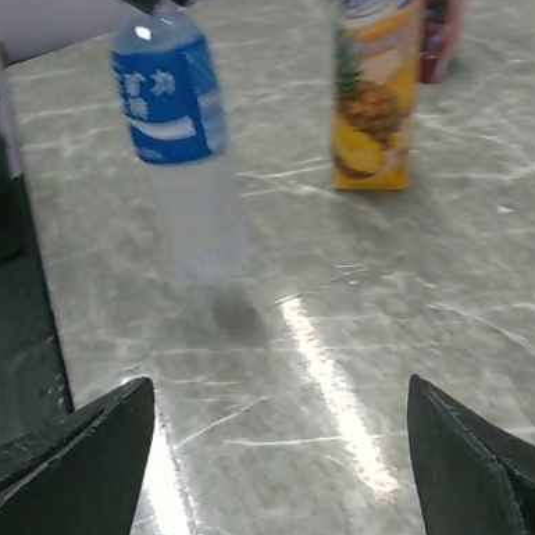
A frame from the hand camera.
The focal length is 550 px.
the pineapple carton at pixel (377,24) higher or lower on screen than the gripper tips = higher
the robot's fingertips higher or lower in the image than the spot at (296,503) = higher
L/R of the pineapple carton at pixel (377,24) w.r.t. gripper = right
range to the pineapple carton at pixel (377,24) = 15.2 inches
